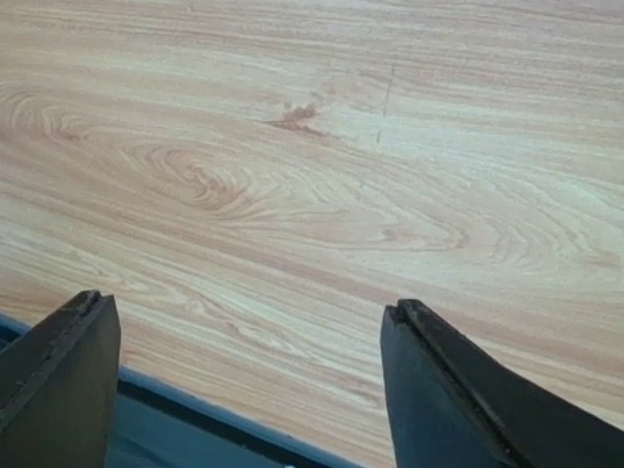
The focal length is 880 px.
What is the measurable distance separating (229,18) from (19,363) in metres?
0.21

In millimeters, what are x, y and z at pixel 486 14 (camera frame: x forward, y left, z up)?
(241, -47, 60)

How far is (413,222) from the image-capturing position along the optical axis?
1.014 ft

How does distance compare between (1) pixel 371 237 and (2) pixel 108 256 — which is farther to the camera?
(2) pixel 108 256

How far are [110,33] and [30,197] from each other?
0.498ft

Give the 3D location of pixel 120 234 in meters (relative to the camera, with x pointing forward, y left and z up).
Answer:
(0.425, 0.095, 0.000)

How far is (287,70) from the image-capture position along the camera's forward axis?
0.29 m

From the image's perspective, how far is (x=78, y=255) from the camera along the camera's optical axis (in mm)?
464

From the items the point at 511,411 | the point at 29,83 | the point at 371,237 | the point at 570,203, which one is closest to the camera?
the point at 511,411

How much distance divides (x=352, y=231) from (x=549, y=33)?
118 mm

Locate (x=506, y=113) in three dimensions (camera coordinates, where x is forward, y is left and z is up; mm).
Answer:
(259, -56, 35)

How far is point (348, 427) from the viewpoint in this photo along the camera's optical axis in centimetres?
42.2

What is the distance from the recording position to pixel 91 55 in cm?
34.8

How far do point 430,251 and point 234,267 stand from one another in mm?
108

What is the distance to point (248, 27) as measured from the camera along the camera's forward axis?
292 millimetres

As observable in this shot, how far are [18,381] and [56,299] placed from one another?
43.4 cm

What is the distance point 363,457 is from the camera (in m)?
0.43

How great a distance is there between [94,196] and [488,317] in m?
0.20

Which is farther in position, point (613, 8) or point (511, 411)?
point (613, 8)

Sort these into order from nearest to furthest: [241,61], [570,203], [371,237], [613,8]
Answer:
[613,8], [570,203], [241,61], [371,237]

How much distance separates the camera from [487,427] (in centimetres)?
8.9

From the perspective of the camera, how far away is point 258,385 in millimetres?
444
